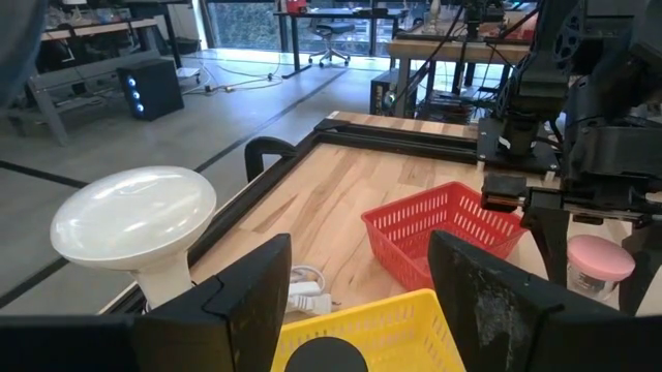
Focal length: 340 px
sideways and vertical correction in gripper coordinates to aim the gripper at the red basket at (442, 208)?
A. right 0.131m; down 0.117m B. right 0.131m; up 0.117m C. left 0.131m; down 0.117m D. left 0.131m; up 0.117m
A.
